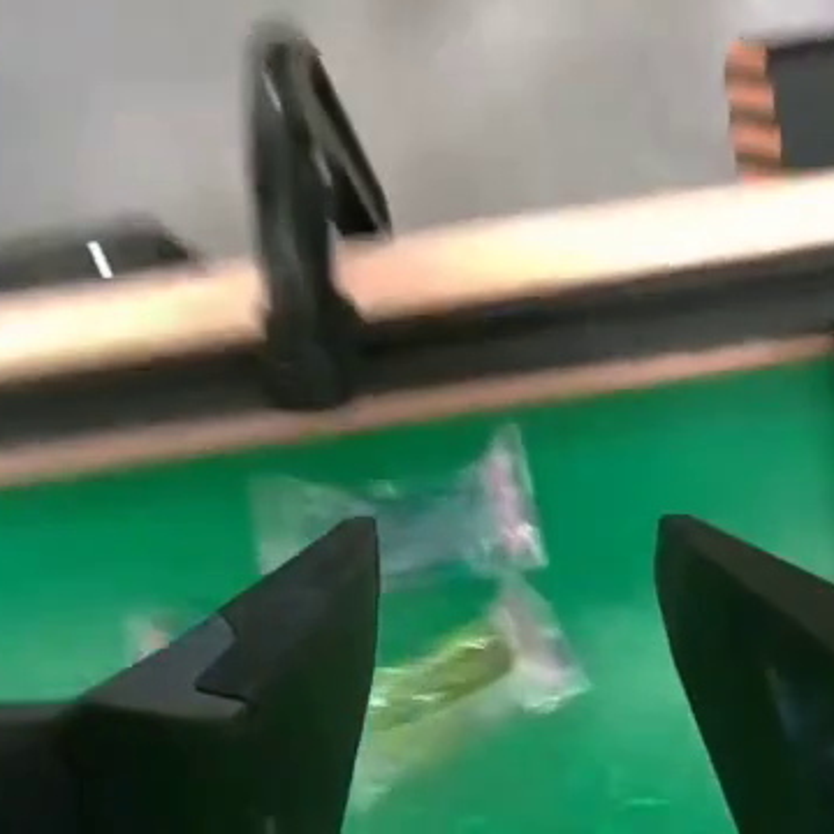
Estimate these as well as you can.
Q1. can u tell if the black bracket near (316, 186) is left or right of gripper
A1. Left

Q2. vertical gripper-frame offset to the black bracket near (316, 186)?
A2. Up: 45 mm

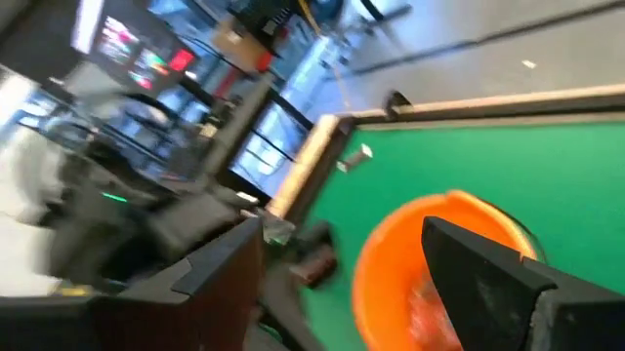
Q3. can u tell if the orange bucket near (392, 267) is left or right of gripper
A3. Right

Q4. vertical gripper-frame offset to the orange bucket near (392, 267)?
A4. Down: 163 mm

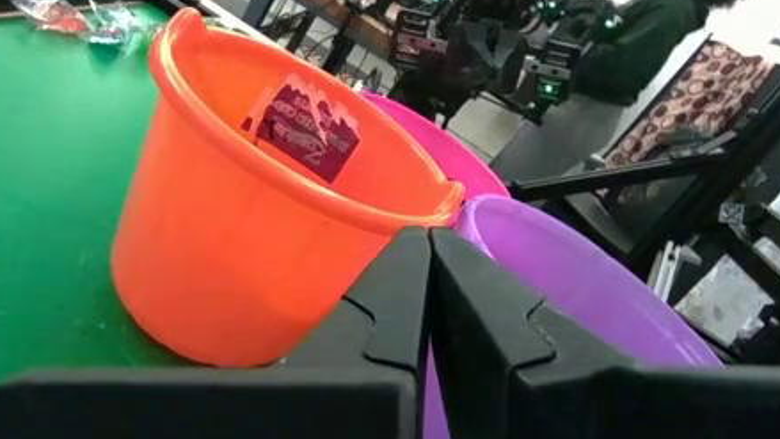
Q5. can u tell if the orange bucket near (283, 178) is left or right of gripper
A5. Left

